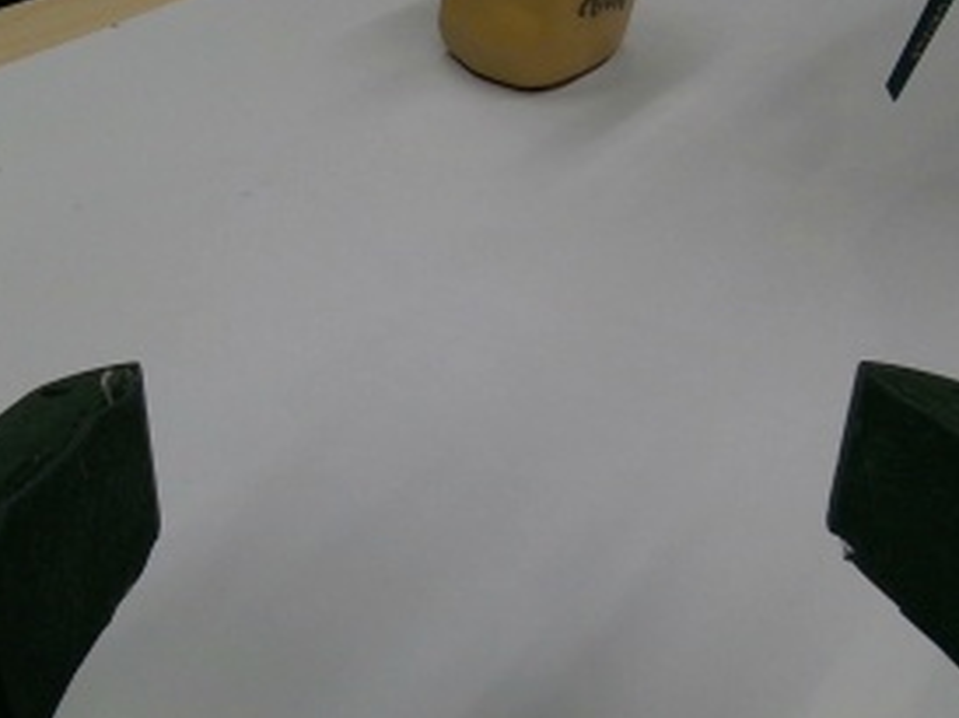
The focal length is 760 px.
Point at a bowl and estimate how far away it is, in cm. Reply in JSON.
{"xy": [540, 22], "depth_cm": 28.8}
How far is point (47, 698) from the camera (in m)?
0.071
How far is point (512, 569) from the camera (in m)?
0.177
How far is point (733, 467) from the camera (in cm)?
19.7
